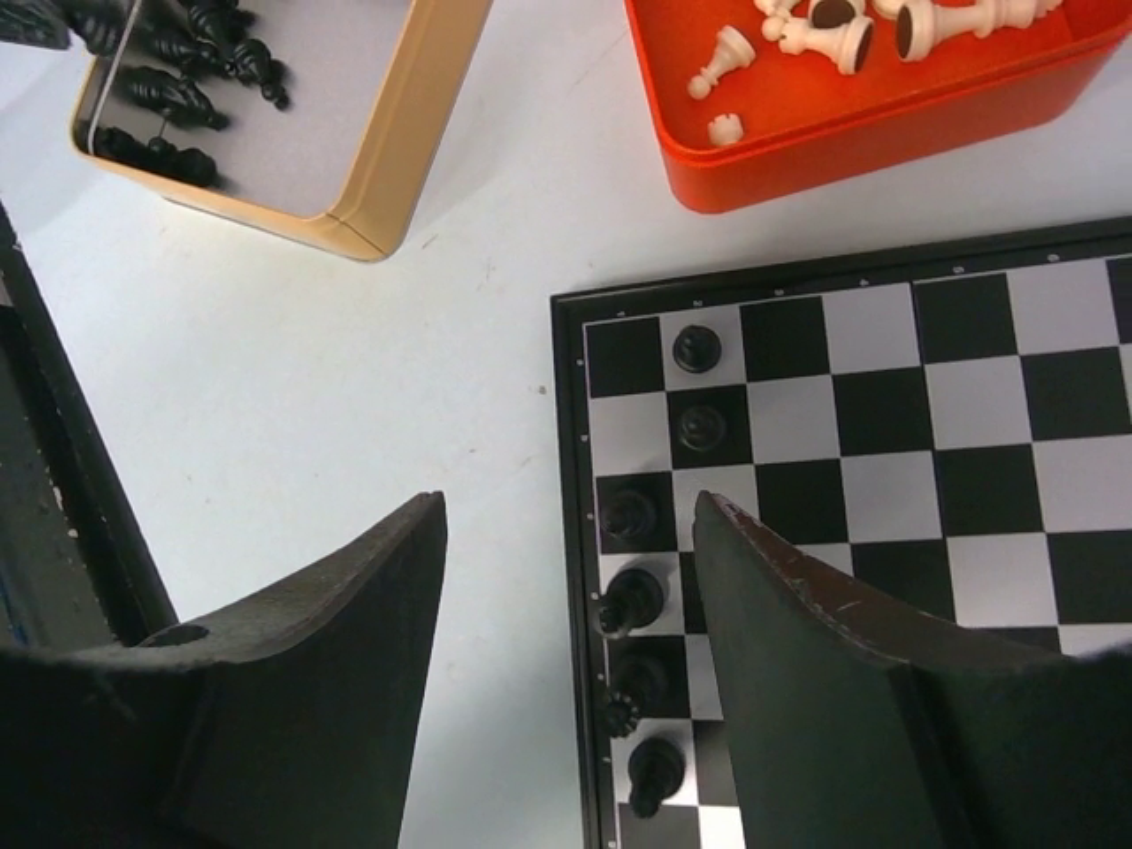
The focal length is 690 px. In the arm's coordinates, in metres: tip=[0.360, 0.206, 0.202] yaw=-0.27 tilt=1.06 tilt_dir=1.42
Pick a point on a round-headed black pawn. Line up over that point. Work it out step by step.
Round-headed black pawn: at (697, 349)
Spot straight below the gripper: (653, 521)
Offset right in the image ≈ 0.022 m
Offset up in the image ≈ 0.074 m
Image right, in the arm's axes = (cos(yaw), sin(yaw)) = (cos(-0.27), sin(-0.27)) = (0.964, -0.267)
Image up, in the arm's axes = (-sin(yaw), cos(yaw)) = (0.267, 0.964)
Move = offset right × image right + offset up × image up = 0.022 × (0.964, -0.267) + 0.074 × (0.267, 0.964) = (0.041, 0.065) m
Goal = tip + move = (0.360, 0.206) + (0.041, 0.065) = (0.401, 0.271) m
Distance to move = √(0.041² + 0.065²) = 0.077 m
Lined up before moving (within 0.02 m)? 0.077 ≥ 0.02, so no
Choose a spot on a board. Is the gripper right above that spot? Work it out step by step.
Board: at (922, 402)
Spot straight below the gripper: (653, 521)
Offset right in the image ≈ 0.112 m
Offset up in the image ≈ 0.046 m
Image right, in the arm's axes = (cos(yaw), sin(yaw)) = (cos(-0.27), sin(-0.27)) = (0.964, -0.267)
Image up, in the arm's axes = (-sin(yaw), cos(yaw)) = (0.267, 0.964)
Move = offset right × image right + offset up × image up = 0.112 × (0.964, -0.267) + 0.046 × (0.267, 0.964) = (0.120, 0.014) m
Goal = tip + move = (0.360, 0.206) + (0.120, 0.014) = (0.480, 0.220) m
Distance to move = √(0.120² + 0.014²) = 0.121 m
Lined up (within 0.02 m)? 0.121 ≥ 0.02, so no
